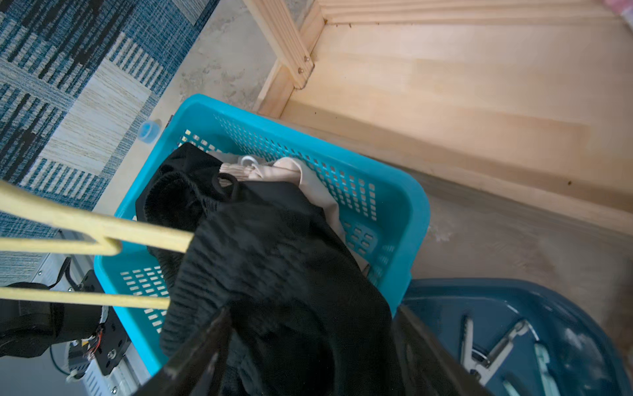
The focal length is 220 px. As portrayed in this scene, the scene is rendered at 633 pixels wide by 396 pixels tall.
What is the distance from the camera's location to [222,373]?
83 mm

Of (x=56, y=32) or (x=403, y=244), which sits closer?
(x=403, y=244)

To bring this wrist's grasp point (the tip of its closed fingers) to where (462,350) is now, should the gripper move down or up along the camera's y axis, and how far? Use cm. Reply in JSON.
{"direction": "down", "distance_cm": 8.3}

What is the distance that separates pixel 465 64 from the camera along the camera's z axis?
285mm

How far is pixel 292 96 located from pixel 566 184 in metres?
0.36

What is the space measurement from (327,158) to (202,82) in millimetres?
458

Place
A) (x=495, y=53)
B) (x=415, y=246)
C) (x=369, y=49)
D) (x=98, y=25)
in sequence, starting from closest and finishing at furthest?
(x=415, y=246), (x=495, y=53), (x=369, y=49), (x=98, y=25)

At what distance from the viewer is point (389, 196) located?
0.643 feet

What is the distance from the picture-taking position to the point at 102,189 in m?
0.61

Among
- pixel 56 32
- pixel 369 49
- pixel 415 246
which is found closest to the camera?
pixel 415 246

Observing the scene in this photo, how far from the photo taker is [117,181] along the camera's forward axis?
0.54 m

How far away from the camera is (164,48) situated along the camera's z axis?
601 millimetres

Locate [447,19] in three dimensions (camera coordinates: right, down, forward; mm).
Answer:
(185, -226, 304)

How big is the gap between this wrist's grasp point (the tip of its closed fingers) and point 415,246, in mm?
99

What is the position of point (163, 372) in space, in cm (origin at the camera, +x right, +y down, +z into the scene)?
(-4.2, 4.6, 6.2)

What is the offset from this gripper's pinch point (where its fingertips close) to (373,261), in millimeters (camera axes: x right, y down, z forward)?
(69, 19, 162)

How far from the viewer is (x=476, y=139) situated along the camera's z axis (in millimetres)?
256

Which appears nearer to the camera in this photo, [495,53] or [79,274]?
[495,53]

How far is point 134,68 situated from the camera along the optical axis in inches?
22.34

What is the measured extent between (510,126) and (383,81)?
0.536ft

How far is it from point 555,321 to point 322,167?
22.1 centimetres

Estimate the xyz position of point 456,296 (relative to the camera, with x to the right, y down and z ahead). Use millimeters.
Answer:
(142, 92, 220)

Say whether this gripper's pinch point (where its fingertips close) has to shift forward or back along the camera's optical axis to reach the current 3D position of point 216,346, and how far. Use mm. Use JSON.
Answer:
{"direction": "back", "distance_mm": 18}

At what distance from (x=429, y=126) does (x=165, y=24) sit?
0.70 metres

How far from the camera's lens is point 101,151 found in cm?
58.1

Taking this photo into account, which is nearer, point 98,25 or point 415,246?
point 415,246

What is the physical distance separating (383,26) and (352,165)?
0.28 m
